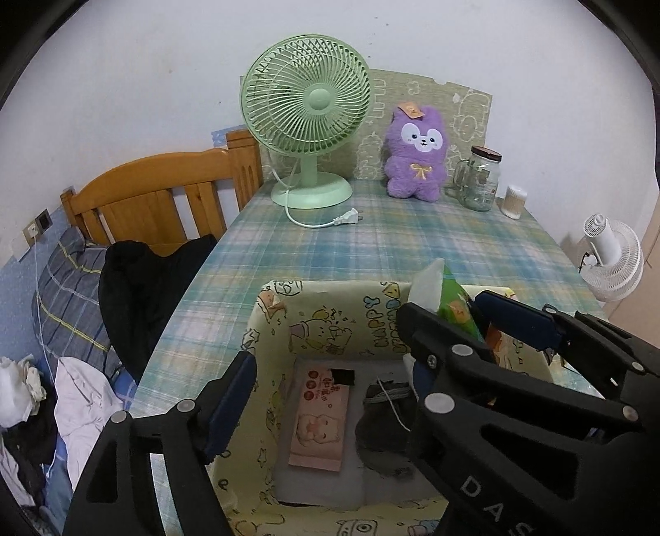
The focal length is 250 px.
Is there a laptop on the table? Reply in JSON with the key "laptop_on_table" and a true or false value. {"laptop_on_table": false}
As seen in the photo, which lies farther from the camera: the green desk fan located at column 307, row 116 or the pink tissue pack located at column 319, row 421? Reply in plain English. Comparing the pink tissue pack located at column 319, row 421 and the green desk fan located at column 307, row 116, the more distant object is the green desk fan.
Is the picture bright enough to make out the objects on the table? Yes, it is well lit
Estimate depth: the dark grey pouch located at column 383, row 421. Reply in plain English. The depth at the dark grey pouch located at column 383, row 421 is 16.5 centimetres.
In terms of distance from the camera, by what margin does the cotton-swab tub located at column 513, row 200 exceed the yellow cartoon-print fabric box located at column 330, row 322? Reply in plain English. The extra depth of the cotton-swab tub located at column 513, row 200 over the yellow cartoon-print fabric box located at column 330, row 322 is 26.6 centimetres.
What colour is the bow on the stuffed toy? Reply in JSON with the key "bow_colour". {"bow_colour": "yellow"}
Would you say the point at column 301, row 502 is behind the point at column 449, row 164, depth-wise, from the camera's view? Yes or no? no
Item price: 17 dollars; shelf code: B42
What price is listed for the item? 17 dollars
